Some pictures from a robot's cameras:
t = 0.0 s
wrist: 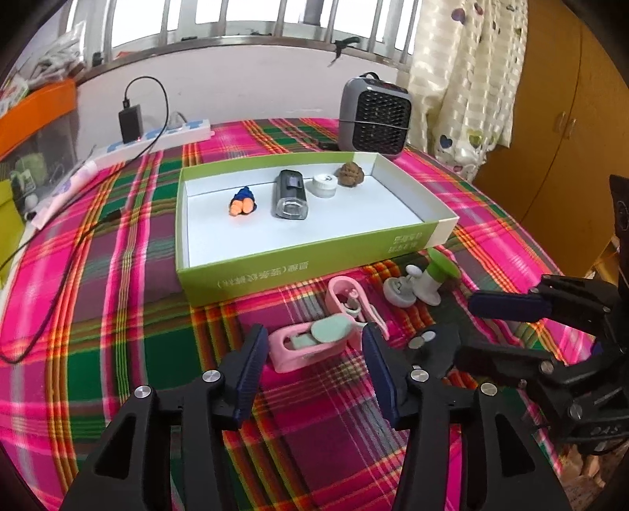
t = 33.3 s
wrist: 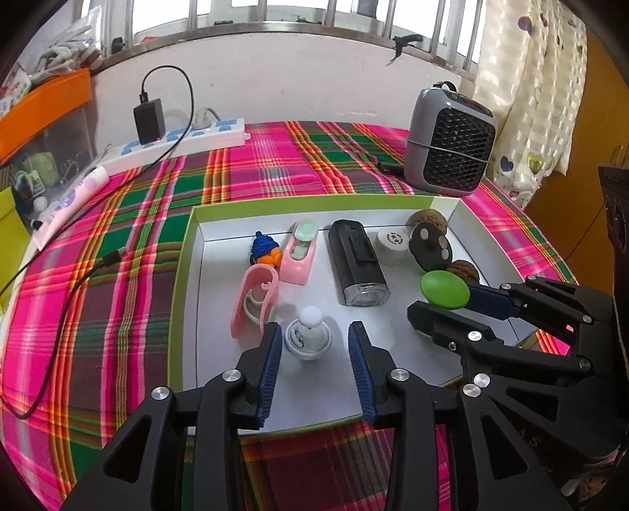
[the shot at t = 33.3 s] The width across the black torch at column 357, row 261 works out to 2.9 centimeters.
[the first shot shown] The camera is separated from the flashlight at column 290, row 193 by 20.9 centimeters.
